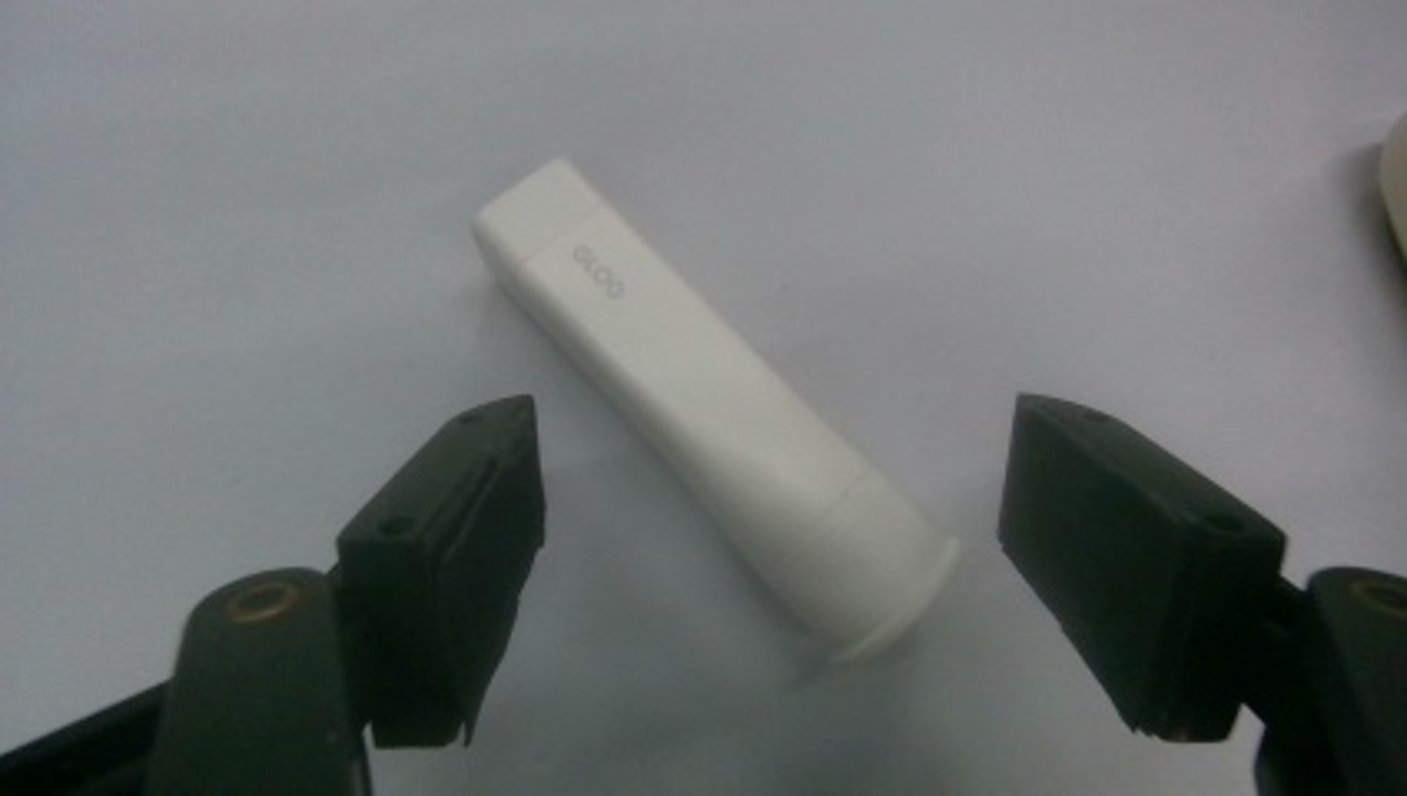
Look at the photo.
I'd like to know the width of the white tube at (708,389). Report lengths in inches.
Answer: My estimate is 0.8 inches.
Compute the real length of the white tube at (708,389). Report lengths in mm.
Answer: That's around 87 millimetres.
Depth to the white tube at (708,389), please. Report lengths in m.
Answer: 0.103 metres or so.
